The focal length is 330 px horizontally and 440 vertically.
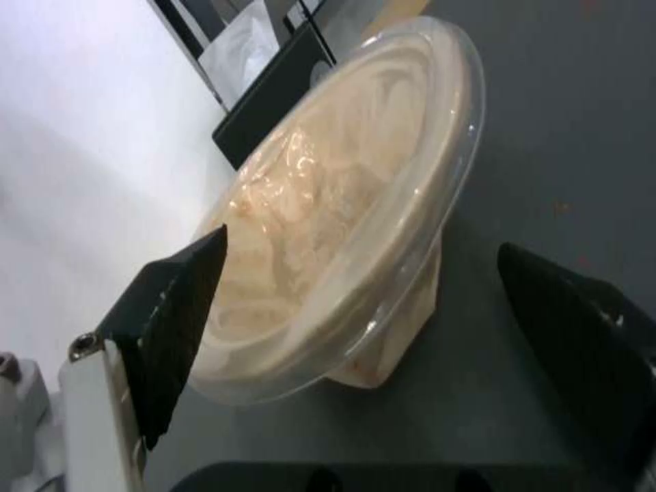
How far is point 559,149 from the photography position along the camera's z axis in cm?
14.6

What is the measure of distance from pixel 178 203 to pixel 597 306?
63.5 centimetres

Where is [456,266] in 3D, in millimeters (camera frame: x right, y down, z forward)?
(58, 6, 150)

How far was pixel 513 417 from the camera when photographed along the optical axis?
0.102m

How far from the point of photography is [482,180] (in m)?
0.169

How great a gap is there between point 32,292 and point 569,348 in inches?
29.00

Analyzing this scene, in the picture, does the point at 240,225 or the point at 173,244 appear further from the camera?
the point at 173,244

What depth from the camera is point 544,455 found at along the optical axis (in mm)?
91

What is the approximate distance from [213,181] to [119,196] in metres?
0.159

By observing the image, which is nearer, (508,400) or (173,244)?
(508,400)

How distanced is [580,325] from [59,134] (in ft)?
2.276

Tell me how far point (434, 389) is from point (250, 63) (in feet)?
1.611

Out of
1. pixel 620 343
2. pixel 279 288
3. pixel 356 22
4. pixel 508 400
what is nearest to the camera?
pixel 620 343

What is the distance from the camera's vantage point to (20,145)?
52.2 cm

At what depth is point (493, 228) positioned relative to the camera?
148 mm

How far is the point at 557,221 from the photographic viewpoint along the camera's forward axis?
0.419 ft

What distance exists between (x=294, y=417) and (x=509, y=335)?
0.105 m

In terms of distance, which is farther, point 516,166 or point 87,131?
point 87,131

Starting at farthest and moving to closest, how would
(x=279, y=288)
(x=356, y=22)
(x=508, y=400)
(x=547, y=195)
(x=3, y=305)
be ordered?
(x=356, y=22) → (x=3, y=305) → (x=279, y=288) → (x=547, y=195) → (x=508, y=400)

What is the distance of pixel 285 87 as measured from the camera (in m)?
0.487

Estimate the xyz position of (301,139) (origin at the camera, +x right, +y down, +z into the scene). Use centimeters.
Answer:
(-1.8, -5.6, 22.8)

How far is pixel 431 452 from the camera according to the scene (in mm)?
113

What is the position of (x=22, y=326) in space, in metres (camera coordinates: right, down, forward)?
(-0.521, 0.100, 0.560)
